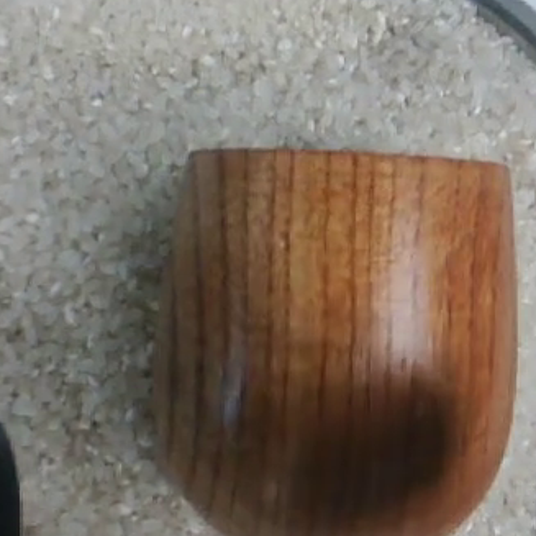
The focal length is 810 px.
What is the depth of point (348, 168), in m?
0.140
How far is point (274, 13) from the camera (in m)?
0.231
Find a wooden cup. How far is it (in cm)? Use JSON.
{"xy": [336, 345], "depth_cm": 14.0}
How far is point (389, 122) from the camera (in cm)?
22.0
